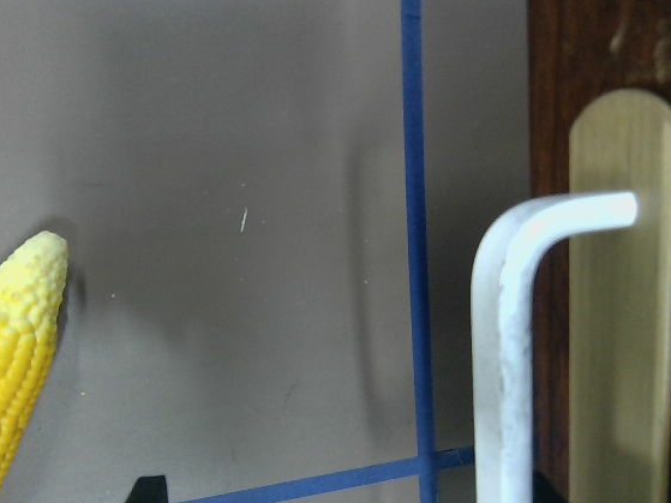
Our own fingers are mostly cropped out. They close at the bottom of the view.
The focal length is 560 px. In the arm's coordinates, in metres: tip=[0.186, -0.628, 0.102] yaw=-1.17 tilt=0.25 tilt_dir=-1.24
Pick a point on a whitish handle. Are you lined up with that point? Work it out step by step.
Whitish handle: at (517, 240)
Spot straight below the gripper: (263, 380)
Offset right in the image ≈ 0.031 m
Offset up in the image ≈ 0.071 m
Image right, in the arm's axes = (cos(yaw), sin(yaw)) = (cos(-1.17), sin(-1.17)) = (0.390, -0.921)
Image up, in the arm's axes = (-sin(yaw), cos(yaw)) = (0.921, 0.390)
Move = offset right × image right + offset up × image up = 0.031 × (0.390, -0.921) + 0.071 × (0.921, 0.390) = (0.077, -0.001) m
New position = tip + move = (0.186, -0.628) + (0.077, -0.001) = (0.263, -0.629) m
Length of the move = √(0.077² + (-0.001)²) = 0.077 m
Lined up (within 0.02 m)? 0.077 ≥ 0.02, so no
